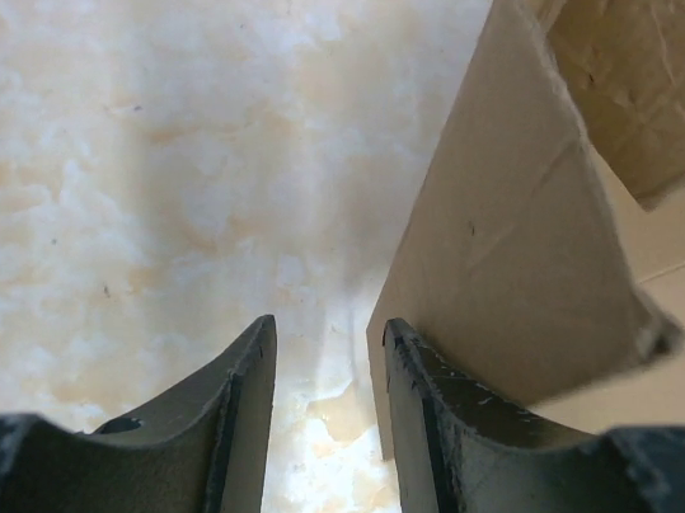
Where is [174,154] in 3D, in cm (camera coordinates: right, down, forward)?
(-8.4, -5.1, 24.7)

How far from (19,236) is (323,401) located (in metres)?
0.17

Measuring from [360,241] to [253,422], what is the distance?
16.5 centimetres

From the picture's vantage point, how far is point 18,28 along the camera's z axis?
23.7 centimetres

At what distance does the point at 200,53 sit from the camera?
0.25 metres

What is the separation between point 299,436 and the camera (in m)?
0.25

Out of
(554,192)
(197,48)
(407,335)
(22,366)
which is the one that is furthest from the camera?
(197,48)

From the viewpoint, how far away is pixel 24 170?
235mm

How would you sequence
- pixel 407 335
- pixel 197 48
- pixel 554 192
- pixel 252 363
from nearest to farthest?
pixel 554 192 → pixel 252 363 → pixel 407 335 → pixel 197 48

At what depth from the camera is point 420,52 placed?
0.27m

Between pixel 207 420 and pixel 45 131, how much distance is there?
0.22 m

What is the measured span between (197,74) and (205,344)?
5.36 inches

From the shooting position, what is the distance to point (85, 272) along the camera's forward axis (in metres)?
0.24

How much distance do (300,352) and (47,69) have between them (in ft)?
0.61

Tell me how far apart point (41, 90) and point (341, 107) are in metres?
0.15

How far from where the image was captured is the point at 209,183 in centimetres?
24.9

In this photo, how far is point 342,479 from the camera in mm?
253

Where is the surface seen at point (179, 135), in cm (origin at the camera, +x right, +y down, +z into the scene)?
(-8.1, -6.1, 24.7)

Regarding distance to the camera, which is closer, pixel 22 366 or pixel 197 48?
pixel 22 366

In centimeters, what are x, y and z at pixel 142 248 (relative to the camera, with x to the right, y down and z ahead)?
(-9.8, -0.4, 24.2)

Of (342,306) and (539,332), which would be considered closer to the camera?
(539,332)

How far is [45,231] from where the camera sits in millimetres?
235
